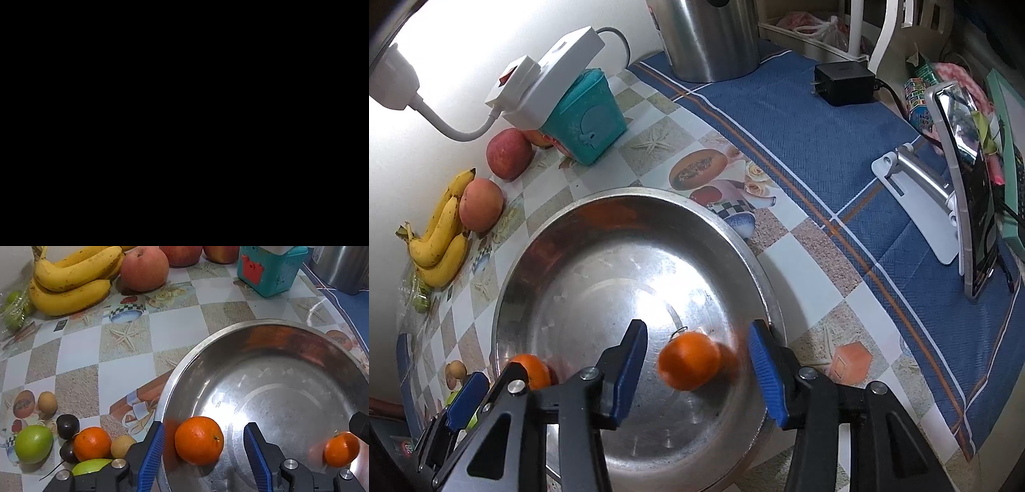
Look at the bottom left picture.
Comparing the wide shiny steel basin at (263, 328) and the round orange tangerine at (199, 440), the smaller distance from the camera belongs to the round orange tangerine.
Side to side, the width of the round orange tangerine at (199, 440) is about 3.9 cm.
